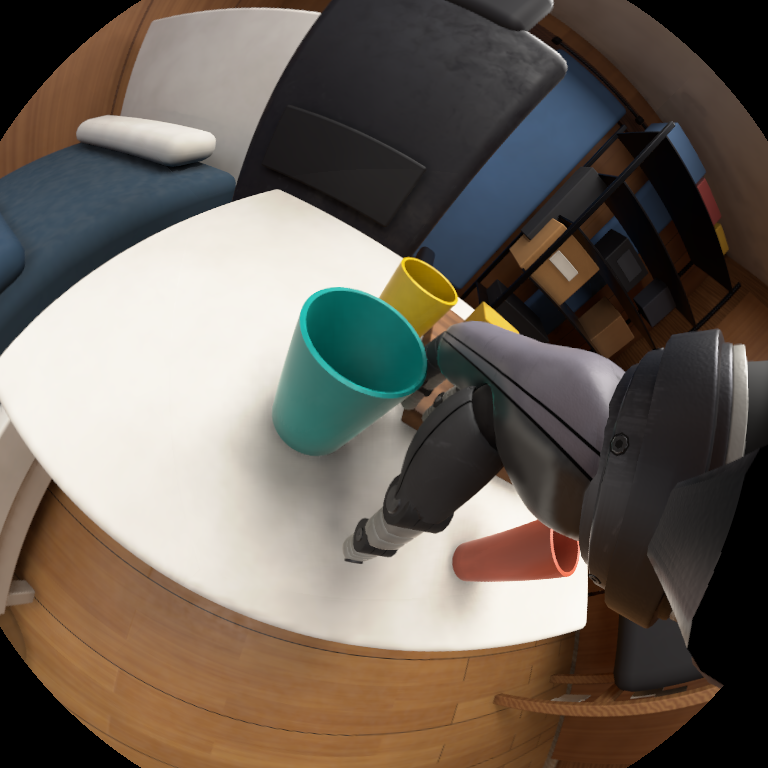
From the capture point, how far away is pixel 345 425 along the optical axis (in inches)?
5.18

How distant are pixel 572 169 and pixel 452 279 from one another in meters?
1.279

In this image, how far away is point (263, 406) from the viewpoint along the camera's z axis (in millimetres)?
174

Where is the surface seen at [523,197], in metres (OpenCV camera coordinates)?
(0.933, -1.248, 1.368)

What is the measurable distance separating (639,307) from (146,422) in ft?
7.813

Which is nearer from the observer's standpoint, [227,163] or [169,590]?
[169,590]

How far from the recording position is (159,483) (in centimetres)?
11.1

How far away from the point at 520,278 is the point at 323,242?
1.210m

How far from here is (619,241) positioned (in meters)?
1.000

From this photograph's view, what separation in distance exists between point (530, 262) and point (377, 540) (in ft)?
4.968

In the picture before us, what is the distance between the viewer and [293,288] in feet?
0.830

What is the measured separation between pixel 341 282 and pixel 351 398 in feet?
0.751

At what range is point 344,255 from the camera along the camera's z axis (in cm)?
34.0

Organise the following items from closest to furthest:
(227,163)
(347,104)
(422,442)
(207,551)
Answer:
(422,442) → (207,551) → (347,104) → (227,163)

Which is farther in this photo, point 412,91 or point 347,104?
point 347,104

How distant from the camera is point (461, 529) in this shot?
0.200m

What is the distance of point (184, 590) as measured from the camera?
1.632 ft

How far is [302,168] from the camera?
1.349 ft

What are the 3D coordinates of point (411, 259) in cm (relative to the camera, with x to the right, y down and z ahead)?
(2.3, -10.3, 21.0)

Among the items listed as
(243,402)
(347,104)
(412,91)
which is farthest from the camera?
(347,104)

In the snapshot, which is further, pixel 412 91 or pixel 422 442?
pixel 412 91

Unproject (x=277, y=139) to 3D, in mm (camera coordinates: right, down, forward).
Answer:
(-214, -492, 365)

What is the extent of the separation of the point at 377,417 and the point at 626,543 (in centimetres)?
11.7
